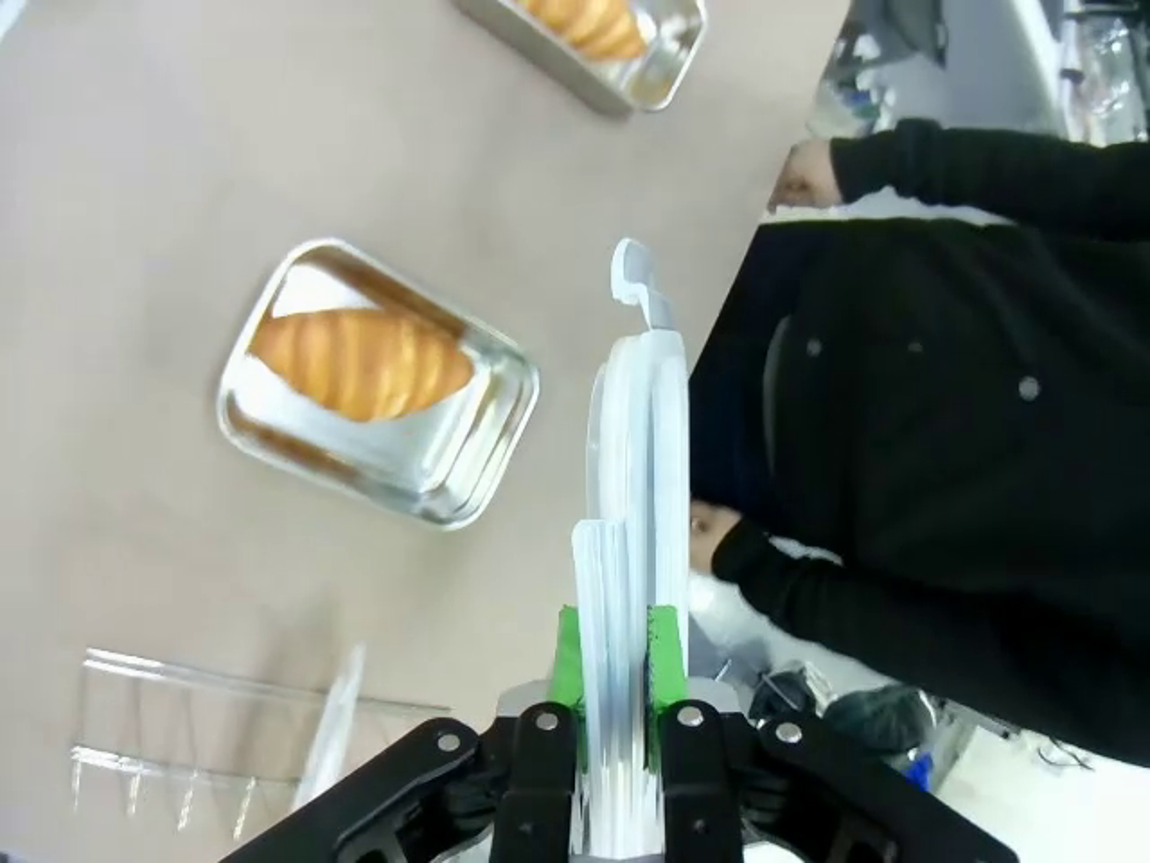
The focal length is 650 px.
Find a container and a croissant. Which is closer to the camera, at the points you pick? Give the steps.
Container: pixel (428, 466), depth: about 45.4 cm
Croissant: pixel (369, 364), depth: about 37.0 cm
Compare the depths: 37.0 < 45.4
Closer: croissant
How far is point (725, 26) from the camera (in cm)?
50.7
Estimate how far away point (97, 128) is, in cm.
27.7
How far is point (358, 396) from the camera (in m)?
0.375
